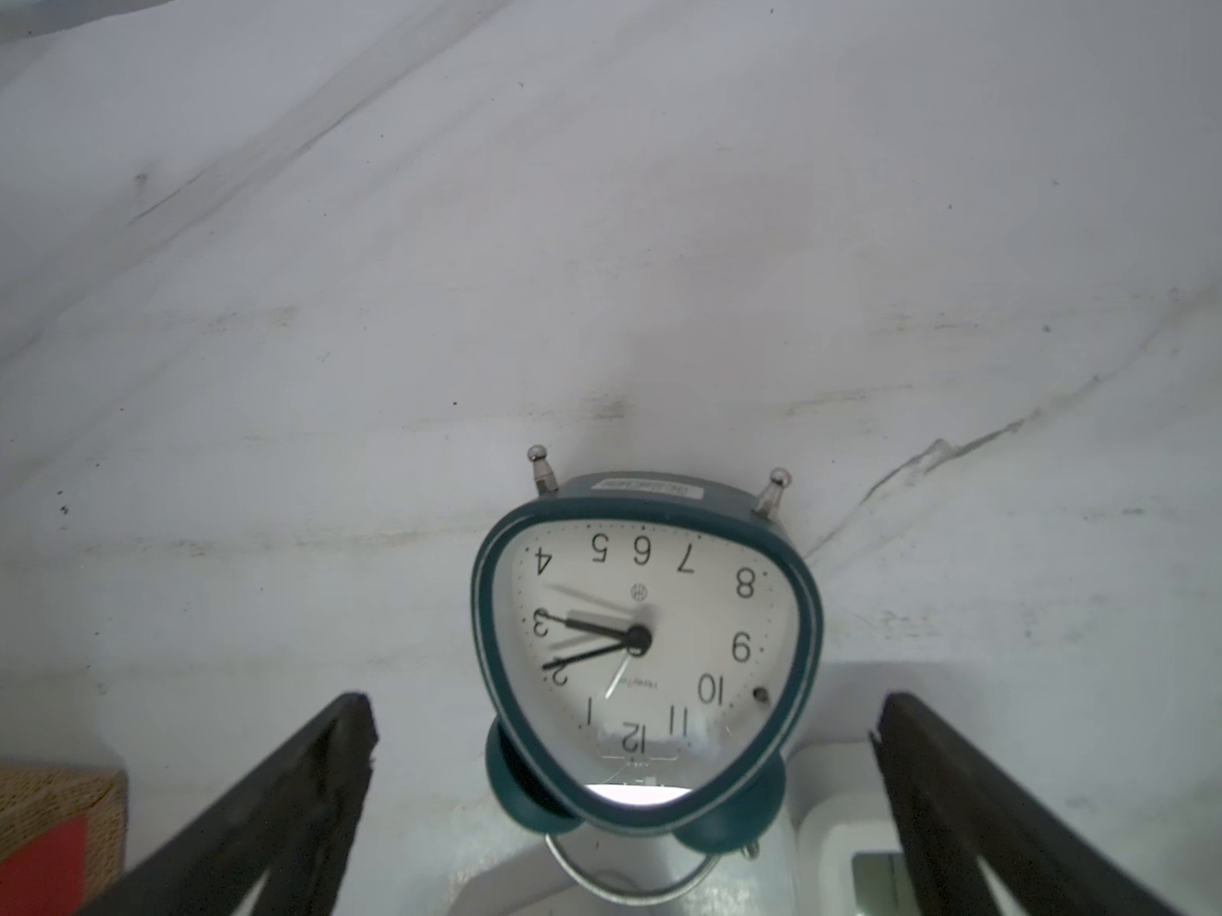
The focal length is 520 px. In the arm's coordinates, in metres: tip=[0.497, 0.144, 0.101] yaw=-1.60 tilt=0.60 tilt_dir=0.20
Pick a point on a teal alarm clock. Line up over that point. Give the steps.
Teal alarm clock: pixel (644, 655)
Going straight down, the gripper lands at: (649, 663)
Offset right in the image: about -0.001 m
Offset up in the image: about 0.002 m
Image right, in the arm's axes = (cos(yaw), sin(yaw)) = (cos(-1.60), sin(-1.60)) = (-0.029, -1.000)
Image up, in the arm's axes = (-sin(yaw), cos(yaw)) = (1.000, -0.029)
Move = offset right * image right + offset up * image up = -0.001 * (-0.029, -1.000) + 0.002 * (1.000, -0.029) = (0.002, 0.001) m
New position = tip + move = (0.497, 0.144) + (0.002, 0.001) = (0.499, 0.145) m
Distance to move = sqrt(0.002^2 + 0.001^2) = 0.002 m
Lined up already (within 0.02 m)? 0.002 < 0.02, so yes
